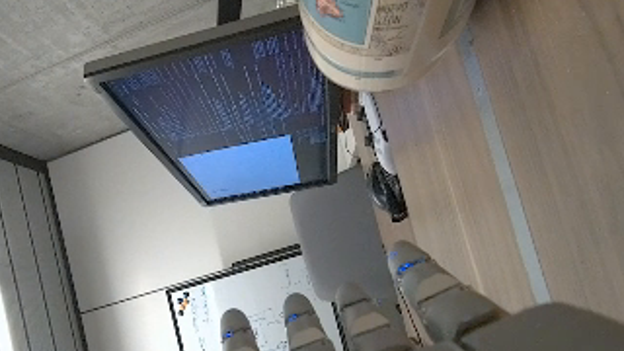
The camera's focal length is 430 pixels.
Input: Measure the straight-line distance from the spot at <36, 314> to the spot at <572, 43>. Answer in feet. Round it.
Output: 7
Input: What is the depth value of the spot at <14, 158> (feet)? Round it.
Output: 7
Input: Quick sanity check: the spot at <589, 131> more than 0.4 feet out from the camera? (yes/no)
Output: Yes.
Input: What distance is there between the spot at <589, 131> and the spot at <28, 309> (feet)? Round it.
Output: 7
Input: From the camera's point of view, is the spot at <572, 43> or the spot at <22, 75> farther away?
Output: spot at <22, 75>
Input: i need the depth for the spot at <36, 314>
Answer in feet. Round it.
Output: 6
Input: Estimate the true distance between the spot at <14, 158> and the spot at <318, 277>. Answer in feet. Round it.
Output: 5
